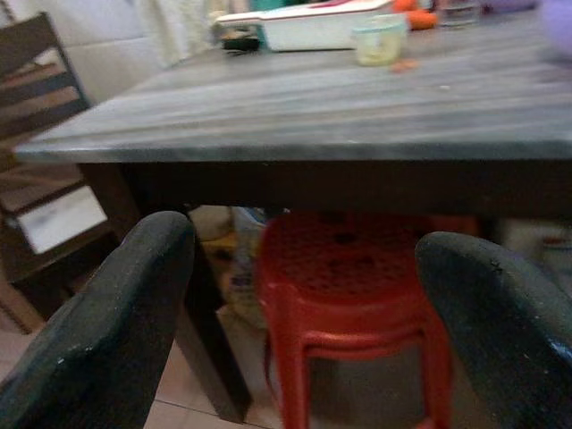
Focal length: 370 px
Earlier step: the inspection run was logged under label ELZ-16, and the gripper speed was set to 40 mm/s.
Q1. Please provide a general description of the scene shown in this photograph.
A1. The photograph shows a table with a grey, streaked top and dark legs, with a red stool tucked beneath it. Several items, including a white container and a small transparent cup, rest on the table, and a dark wooden chair stands to the left. Two dark gripper fingers are visible in the foreground.

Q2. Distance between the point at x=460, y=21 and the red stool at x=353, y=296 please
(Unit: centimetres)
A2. 44.0 centimetres

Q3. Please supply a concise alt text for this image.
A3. A red stool sits beneath a grey-topped table, viewed between two dark gripper fingers.

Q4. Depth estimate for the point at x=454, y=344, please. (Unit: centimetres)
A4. 8.8 centimetres

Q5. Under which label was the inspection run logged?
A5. The inspection run was logged under label ELZ-16.

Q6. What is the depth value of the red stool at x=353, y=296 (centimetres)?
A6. 48.2 centimetres

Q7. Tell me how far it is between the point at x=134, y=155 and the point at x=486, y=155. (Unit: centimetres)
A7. 30.4 centimetres

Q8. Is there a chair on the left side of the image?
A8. Yes, a dark wooden chair is visible on the left side of the image.

